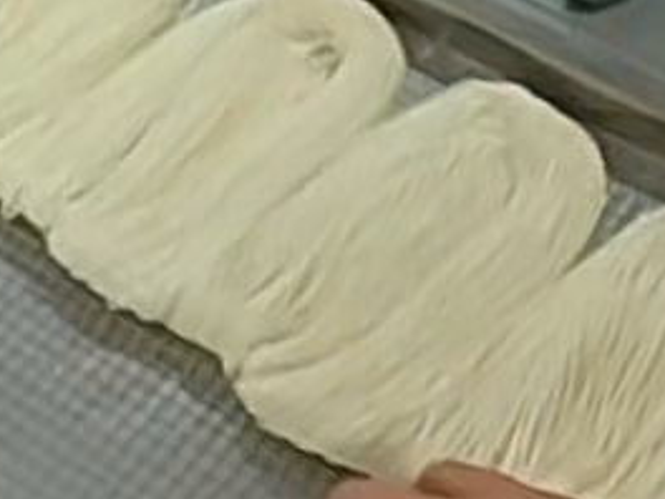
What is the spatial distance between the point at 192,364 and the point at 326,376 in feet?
0.141

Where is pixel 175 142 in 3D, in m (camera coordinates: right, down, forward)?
(-0.051, -0.035, 0.610)

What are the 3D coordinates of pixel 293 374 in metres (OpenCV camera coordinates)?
(-0.012, 0.037, 0.558)

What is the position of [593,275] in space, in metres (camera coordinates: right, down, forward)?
(0.081, 0.008, 0.587)

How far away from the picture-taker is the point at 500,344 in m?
0.568

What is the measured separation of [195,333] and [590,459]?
124mm

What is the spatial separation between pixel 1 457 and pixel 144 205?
9.2 centimetres

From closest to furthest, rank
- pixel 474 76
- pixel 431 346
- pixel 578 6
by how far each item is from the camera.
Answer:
pixel 431 346 → pixel 474 76 → pixel 578 6

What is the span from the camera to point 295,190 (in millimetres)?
598

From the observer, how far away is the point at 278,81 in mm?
630

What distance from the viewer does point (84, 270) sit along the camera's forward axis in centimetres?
58.8

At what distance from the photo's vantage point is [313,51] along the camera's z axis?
64.2cm

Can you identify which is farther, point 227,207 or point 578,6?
point 578,6

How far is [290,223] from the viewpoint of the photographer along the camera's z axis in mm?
589

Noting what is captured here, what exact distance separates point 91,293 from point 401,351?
100 millimetres

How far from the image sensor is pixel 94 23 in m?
0.642

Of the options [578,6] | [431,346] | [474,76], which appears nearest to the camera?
[431,346]

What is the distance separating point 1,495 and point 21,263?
0.080 metres

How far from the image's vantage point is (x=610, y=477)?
542mm

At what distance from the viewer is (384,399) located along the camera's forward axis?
1.809ft

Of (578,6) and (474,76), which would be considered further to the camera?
(578,6)
